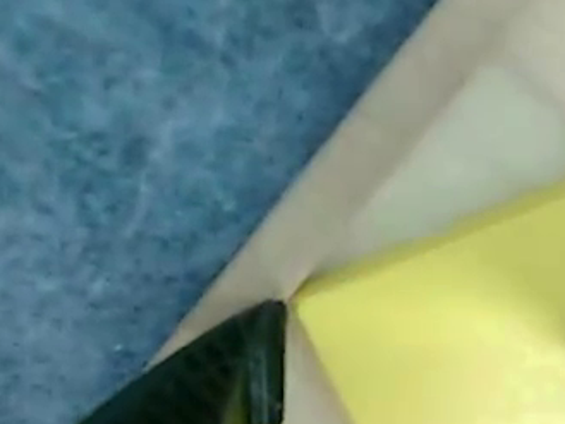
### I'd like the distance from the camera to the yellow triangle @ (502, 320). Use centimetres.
About 11.2 cm from the camera.

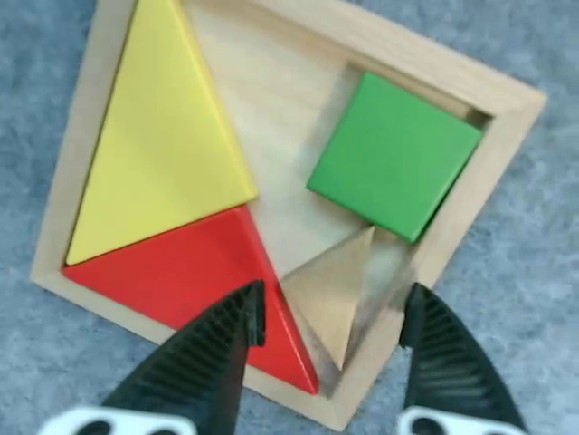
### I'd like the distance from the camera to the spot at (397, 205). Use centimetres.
About 11.4 cm from the camera.

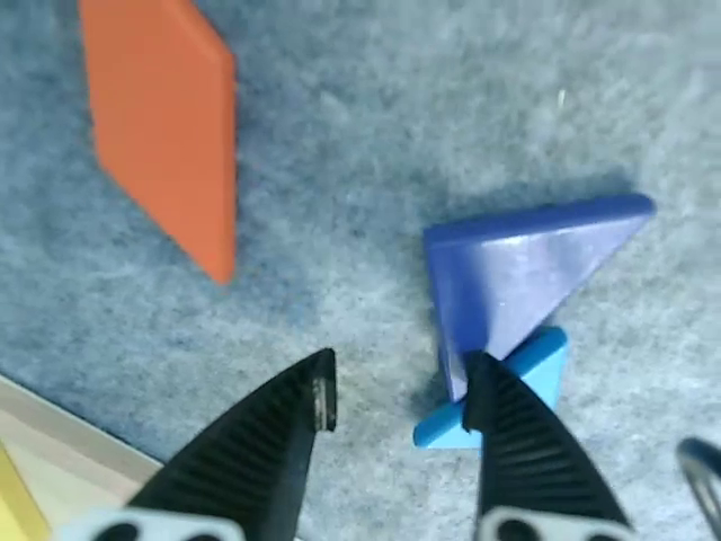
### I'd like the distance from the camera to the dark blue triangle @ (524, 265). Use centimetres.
About 11.1 cm from the camera.

